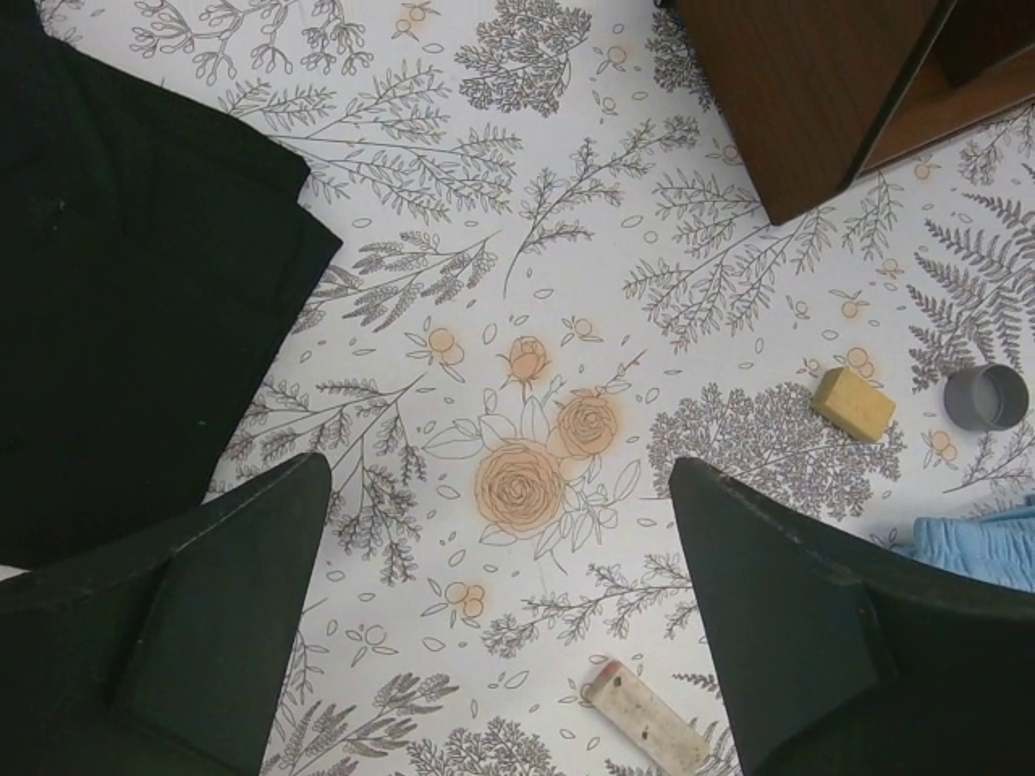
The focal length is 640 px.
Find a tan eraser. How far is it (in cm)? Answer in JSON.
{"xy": [846, 400], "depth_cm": 29.1}
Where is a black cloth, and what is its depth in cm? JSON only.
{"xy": [164, 262], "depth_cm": 24.5}
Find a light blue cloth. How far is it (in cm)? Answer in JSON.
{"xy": [990, 548], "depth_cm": 26.3}
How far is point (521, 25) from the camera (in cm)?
29.6
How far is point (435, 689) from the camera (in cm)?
26.1
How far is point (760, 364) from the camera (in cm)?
29.9
